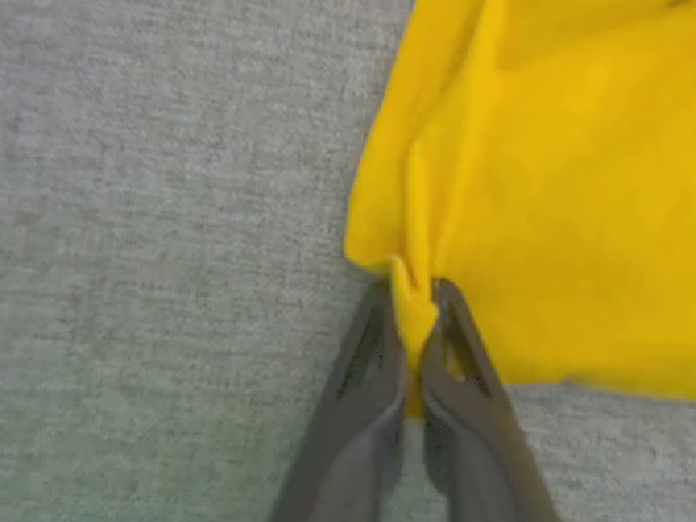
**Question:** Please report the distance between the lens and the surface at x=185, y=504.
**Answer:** Approximately 9.4 centimeters.

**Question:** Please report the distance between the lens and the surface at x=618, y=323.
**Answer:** Approximately 9.5 centimeters.

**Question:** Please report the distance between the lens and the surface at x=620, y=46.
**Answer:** Approximately 10.4 centimeters.

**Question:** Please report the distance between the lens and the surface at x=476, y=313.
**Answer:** Approximately 9.9 centimeters.

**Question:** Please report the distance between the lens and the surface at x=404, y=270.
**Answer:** Approximately 9.7 centimeters.

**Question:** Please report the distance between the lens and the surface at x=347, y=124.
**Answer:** Approximately 10.5 centimeters.

